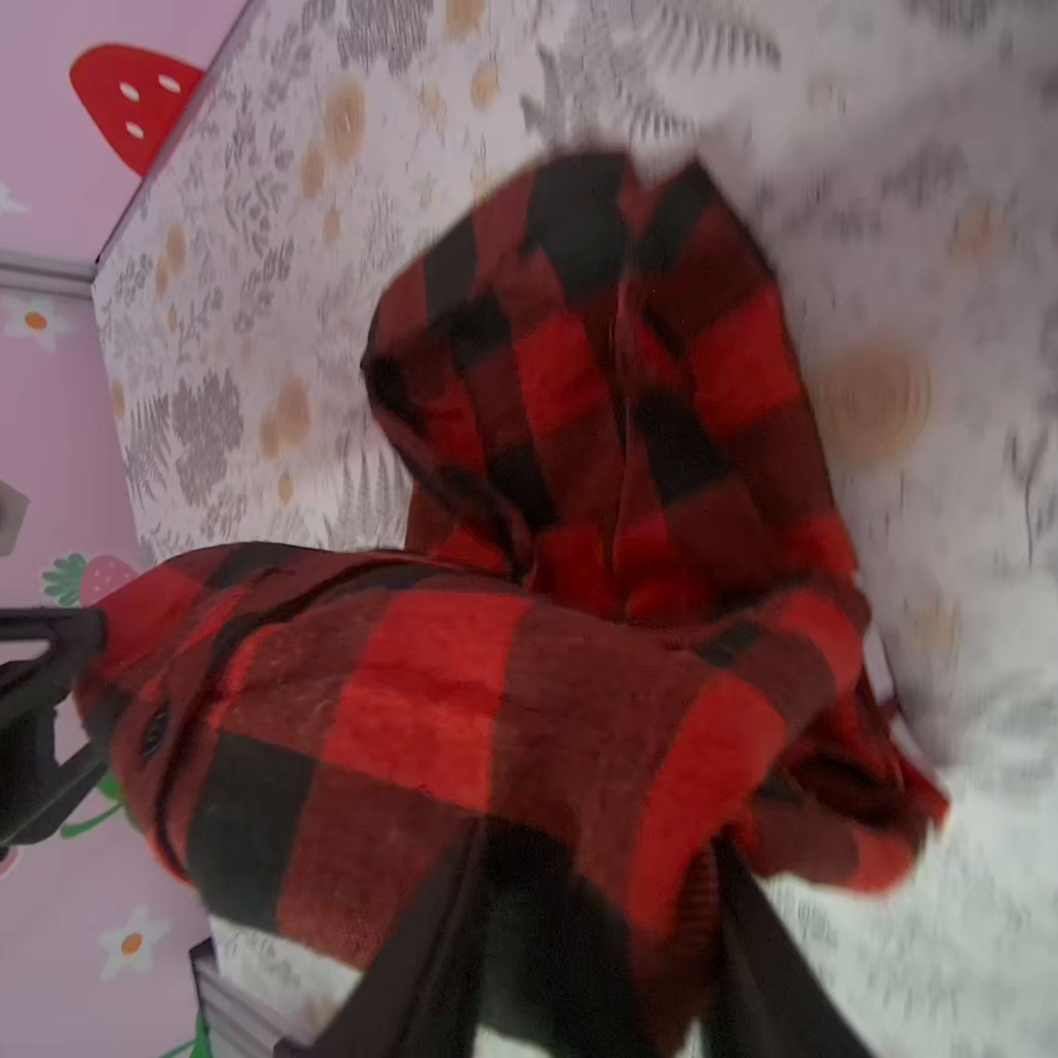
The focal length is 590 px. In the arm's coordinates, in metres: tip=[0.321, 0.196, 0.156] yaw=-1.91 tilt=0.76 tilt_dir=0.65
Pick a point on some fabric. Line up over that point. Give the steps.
Fabric: pixel (610, 350)
Where the gripper would land: (839, 644)
Offset right in the picture ≈ -0.076 m
Offset up in the picture ≈ 0.098 m
Picture right, in the arm's axes = (cos(yaw), sin(yaw)) = (cos(-1.91), sin(-1.91)) = (-0.333, -0.943)
Picture up, in the arm's axes = (-sin(yaw), cos(yaw)) = (0.943, -0.333)
Move = offset right × picture right + offset up × picture up = -0.076 × (-0.333, -0.943) + 0.098 × (0.943, -0.333) = (0.118, 0.039) m
Goal = tip + move = (0.321, 0.196) + (0.118, 0.039) = (0.439, 0.235) m
Length of the move = √(0.118² + 0.039²) = 0.124 m
Lined up already (within 0.02 m)? 0.124 ≥ 0.02, so no
